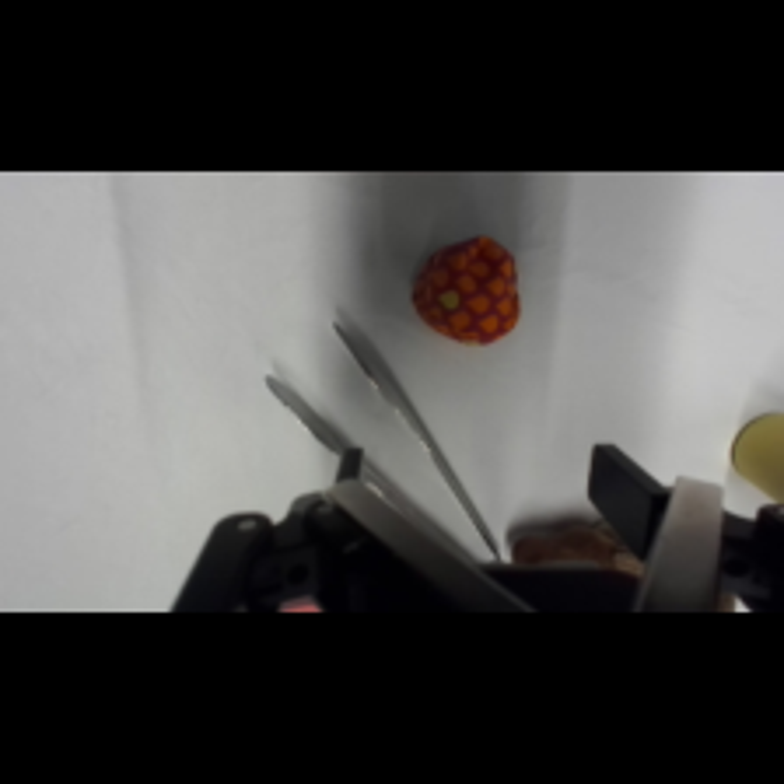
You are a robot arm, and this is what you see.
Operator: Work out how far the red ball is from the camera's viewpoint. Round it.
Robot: 10 in
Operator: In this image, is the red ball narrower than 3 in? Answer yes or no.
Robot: Yes
